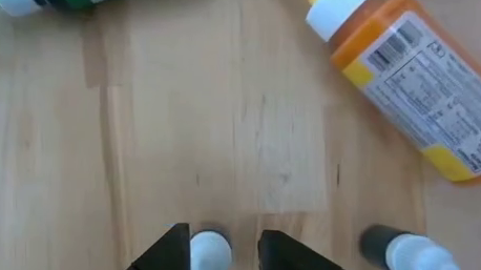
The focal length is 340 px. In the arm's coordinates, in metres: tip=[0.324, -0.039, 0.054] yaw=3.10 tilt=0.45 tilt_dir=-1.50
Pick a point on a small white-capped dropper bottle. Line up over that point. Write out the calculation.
Small white-capped dropper bottle: pixel (209, 254)
Where the gripper would land: (225, 231)
Gap right in the picture ≈ -0.007 m
Gap up in the picture ≈ -0.007 m
Picture right, in the arm's axes = (cos(yaw), sin(yaw)) = (cos(3.10), sin(3.10)) = (-0.999, 0.042)
Picture up, in the arm's axes = (-sin(yaw), cos(yaw)) = (-0.042, -0.999)
Move = gap right × picture right + gap up × picture up = -0.007 × (-0.999, 0.042) + (-0.007) × (-0.042, -0.999) = (0.007, 0.007) m
Goal = tip + move = (0.324, -0.039) + (0.007, 0.007) = (0.331, -0.032) m
Distance to move = √(0.007² + 0.007²) = 0.010 m
Lined up to begin with (within 0.02 m)? 0.010 < 0.02, so yes
